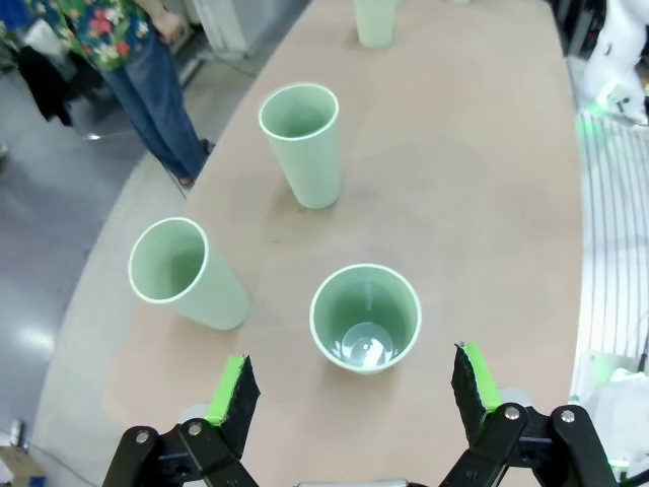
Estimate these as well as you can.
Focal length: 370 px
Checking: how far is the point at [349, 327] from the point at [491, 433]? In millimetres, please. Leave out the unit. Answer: 347
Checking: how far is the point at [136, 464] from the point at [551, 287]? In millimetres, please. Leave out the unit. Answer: 498
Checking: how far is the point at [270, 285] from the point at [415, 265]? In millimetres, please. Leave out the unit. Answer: 190
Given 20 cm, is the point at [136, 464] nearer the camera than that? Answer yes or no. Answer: yes
